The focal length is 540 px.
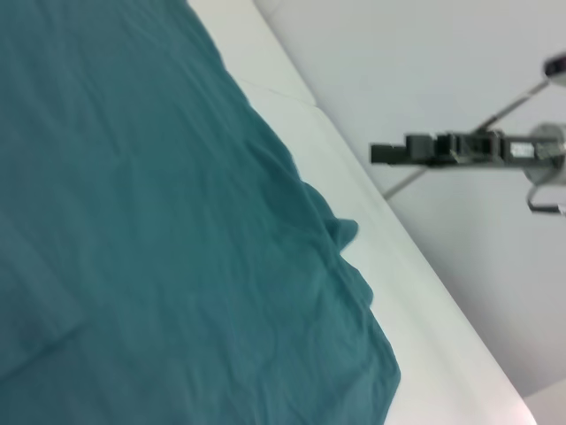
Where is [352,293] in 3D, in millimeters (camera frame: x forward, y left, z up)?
(501, -70, -72)

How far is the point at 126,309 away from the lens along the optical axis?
0.963 ft

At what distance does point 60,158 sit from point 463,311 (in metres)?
0.67

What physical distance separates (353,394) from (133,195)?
22.3cm

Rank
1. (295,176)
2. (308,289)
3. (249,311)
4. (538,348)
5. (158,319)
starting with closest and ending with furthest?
(158,319)
(249,311)
(308,289)
(295,176)
(538,348)

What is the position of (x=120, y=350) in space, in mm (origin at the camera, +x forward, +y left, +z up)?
(274, 79, -68)

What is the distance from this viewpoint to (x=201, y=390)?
299 mm

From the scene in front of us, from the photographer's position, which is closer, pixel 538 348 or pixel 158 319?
pixel 158 319

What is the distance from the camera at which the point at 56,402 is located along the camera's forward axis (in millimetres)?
231

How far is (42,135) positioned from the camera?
328 millimetres

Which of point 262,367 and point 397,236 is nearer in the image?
point 262,367

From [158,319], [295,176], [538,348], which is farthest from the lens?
[538,348]

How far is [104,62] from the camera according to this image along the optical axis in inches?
17.09

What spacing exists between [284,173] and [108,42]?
0.652ft

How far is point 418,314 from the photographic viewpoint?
65.1 centimetres

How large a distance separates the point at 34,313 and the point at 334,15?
2.498 feet

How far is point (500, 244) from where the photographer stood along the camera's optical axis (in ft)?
2.59

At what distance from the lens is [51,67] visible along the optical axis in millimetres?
376

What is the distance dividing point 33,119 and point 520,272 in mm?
685

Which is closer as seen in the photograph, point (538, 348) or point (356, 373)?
point (356, 373)

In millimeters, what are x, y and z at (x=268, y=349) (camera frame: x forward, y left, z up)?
(369, 6, -91)

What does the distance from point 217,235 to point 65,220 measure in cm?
13.1

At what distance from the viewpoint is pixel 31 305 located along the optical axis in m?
0.25
